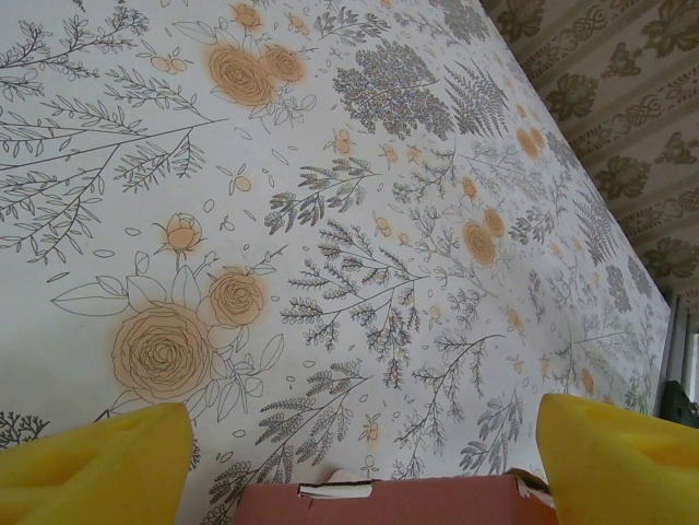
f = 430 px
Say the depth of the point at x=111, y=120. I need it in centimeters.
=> 19.8 centimeters
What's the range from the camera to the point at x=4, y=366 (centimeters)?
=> 14.2 centimeters
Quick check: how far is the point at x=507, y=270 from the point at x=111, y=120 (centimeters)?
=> 30.6 centimeters
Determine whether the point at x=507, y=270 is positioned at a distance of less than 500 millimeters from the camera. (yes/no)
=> Yes
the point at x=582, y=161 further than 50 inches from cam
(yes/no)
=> No
